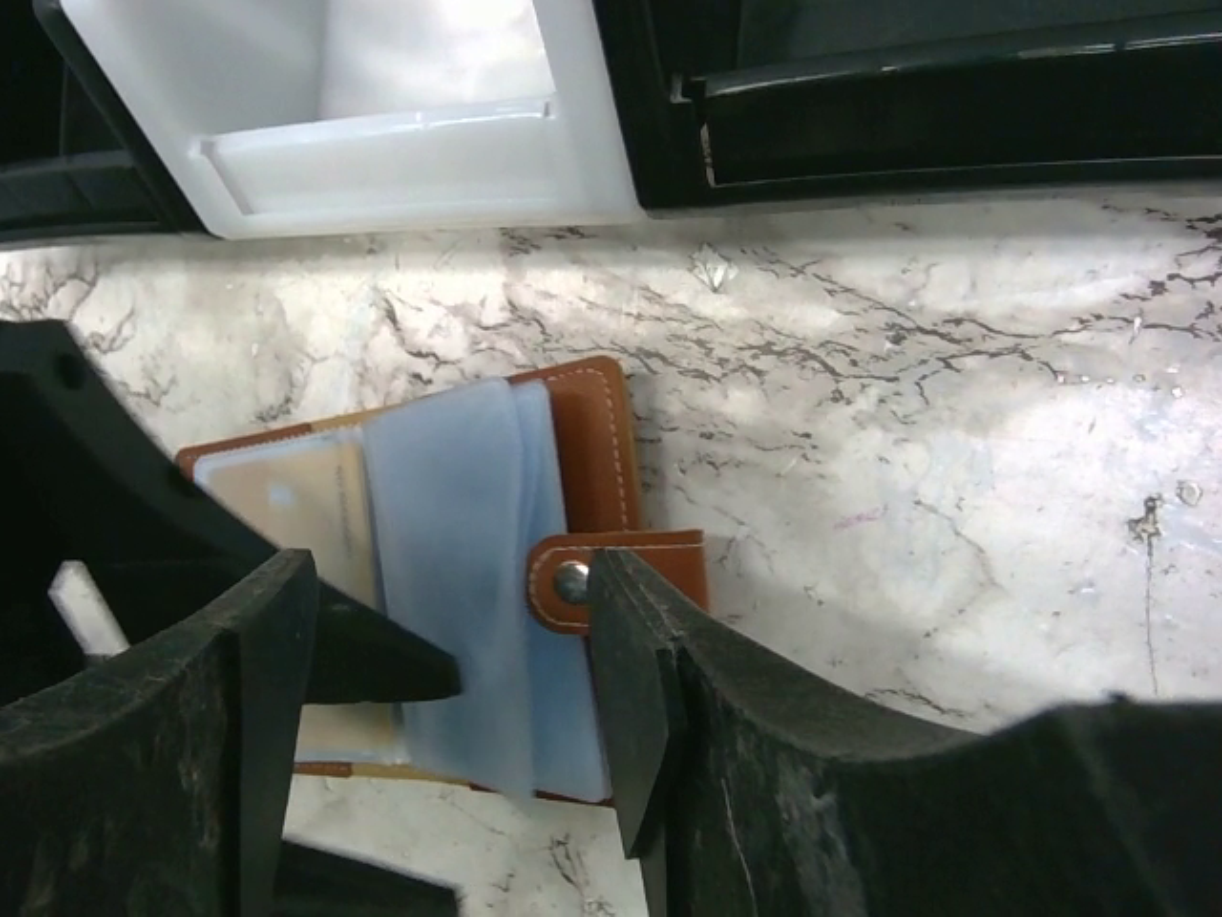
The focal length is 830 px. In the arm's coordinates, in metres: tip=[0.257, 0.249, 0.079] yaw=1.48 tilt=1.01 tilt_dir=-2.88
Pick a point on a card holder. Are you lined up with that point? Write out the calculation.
Card holder: at (505, 453)
Spot straight below the gripper: (536, 554)
Offset right in the picture ~ -0.010 m
Offset up in the picture ~ 0.022 m
Picture right, in the arm's axes = (cos(yaw), sin(yaw)) = (cos(1.48), sin(1.48)) = (0.091, 0.996)
Picture up, in the arm's axes = (-sin(yaw), cos(yaw)) = (-0.996, 0.091)
Move = offset right * picture right + offset up * picture up = -0.010 * (0.091, 0.996) + 0.022 * (-0.996, 0.091) = (-0.023, -0.008) m
Goal = tip + move = (0.257, 0.249) + (-0.023, -0.008) = (0.234, 0.241) m
Distance to move = sqrt((-0.023)**2 + (-0.008)**2) = 0.024 m
Lined up (within 0.02 m)? 0.024 >= 0.02, so no
